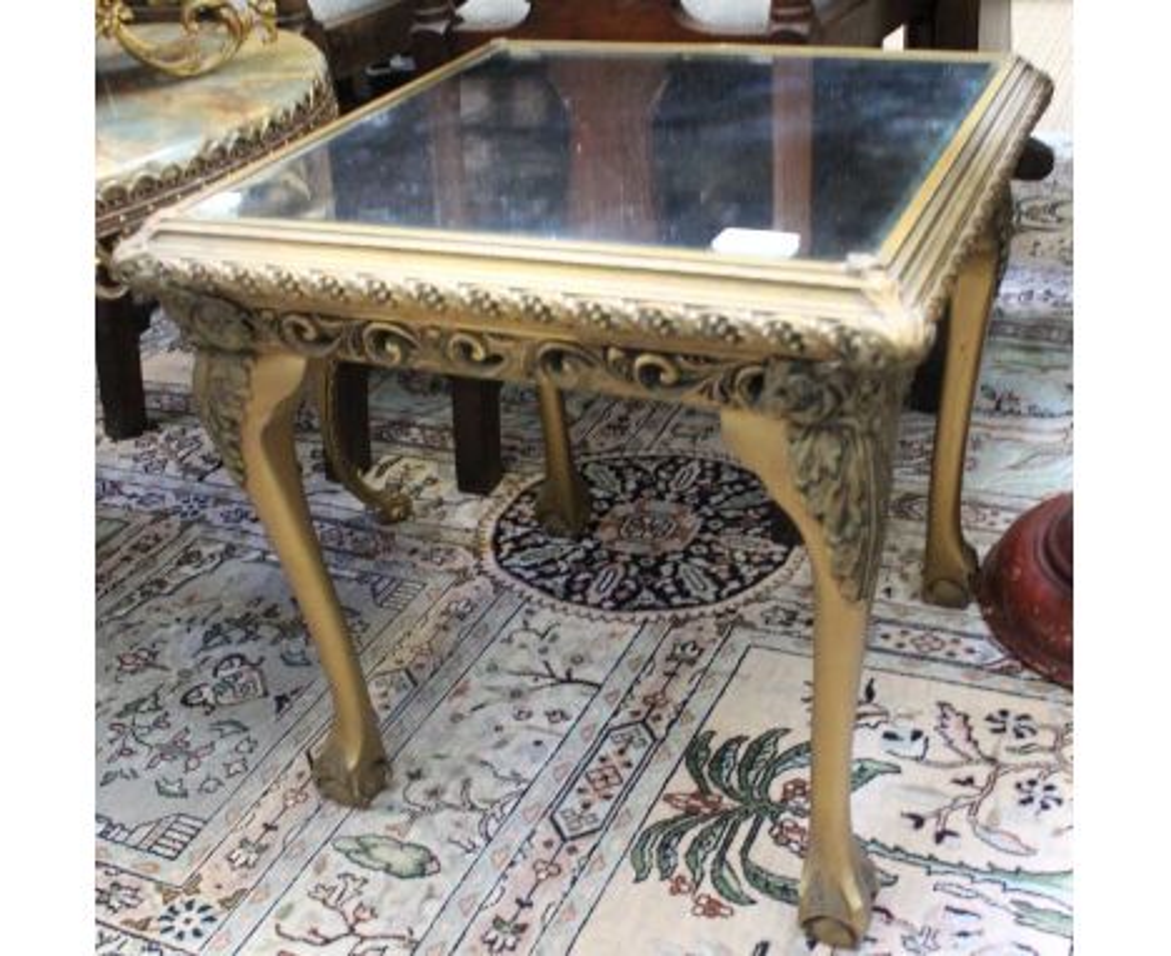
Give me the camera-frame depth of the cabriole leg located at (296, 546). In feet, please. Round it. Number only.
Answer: 5
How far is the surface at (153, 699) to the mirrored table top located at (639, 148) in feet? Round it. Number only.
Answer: 2
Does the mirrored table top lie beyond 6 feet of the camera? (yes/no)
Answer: No.
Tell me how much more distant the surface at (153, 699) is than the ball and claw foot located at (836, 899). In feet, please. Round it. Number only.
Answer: 1
